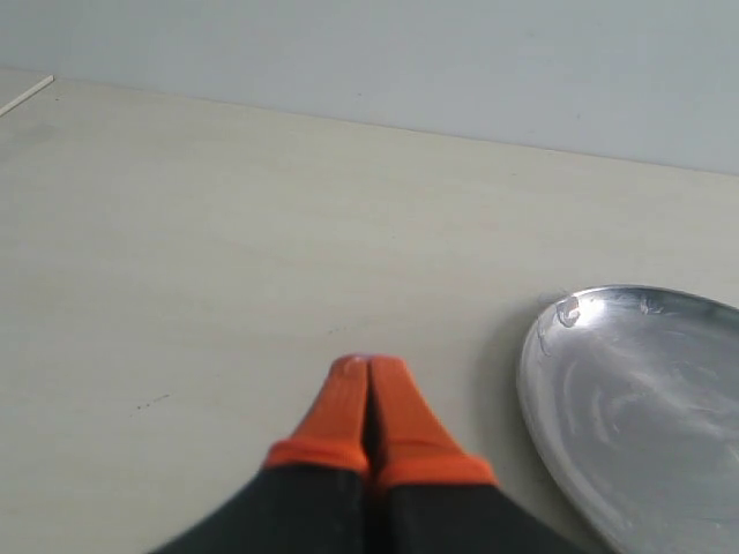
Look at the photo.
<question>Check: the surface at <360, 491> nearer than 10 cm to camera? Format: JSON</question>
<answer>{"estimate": true}</answer>
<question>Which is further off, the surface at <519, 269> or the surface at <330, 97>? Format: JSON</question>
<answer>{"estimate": "surface at <330, 97>"}</answer>
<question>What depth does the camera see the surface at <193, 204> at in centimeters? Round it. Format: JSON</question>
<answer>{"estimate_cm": 47}</answer>
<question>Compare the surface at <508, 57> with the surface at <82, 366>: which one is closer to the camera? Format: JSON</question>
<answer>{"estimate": "surface at <82, 366>"}</answer>
